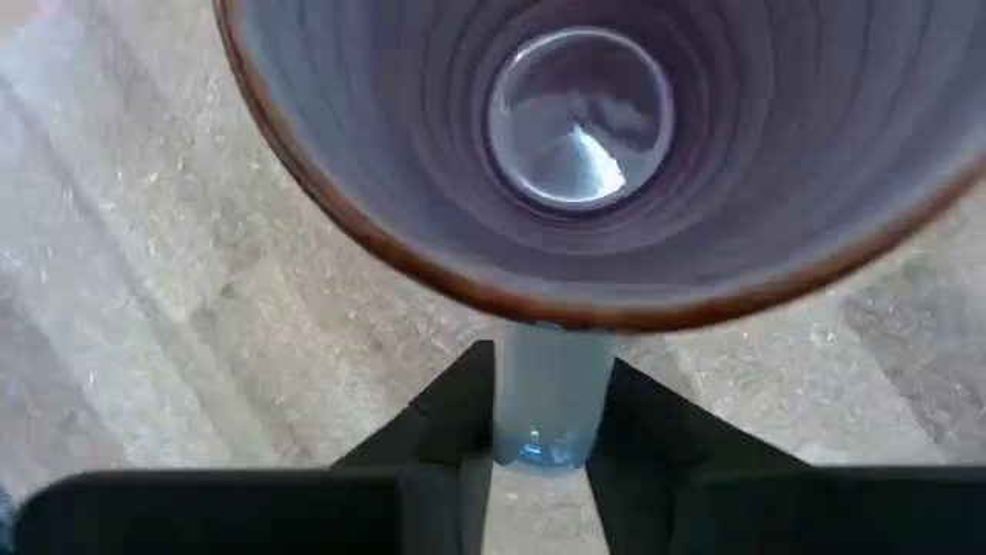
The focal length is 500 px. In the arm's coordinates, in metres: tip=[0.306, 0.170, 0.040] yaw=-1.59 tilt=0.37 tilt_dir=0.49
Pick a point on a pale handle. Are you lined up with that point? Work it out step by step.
Pale handle: at (550, 398)
Going straight down, the gripper lands at: (539, 364)
Gap right in the image ≈ 0.004 m
Gap up in the image ≈ 0.000 m
Image right, in the arm's axes = (cos(yaw), sin(yaw)) = (cos(-1.59), sin(-1.59)) = (-0.019, -1.000)
Image up, in the arm's axes = (-sin(yaw), cos(yaw)) = (1.000, -0.019)
Move = gap right × image right + gap up × image up = 0.004 × (-0.019, -1.000) + 0.000 × (1.000, -0.019) = (0.000, -0.004) m
New position = tip + move = (0.306, 0.170) + (0.000, -0.004) = (0.306, 0.166) m
Length of the move = √(0.000² + (-0.004)²) = 0.004 m
Lined up (within 0.02 m)? 0.004 < 0.02, so yes
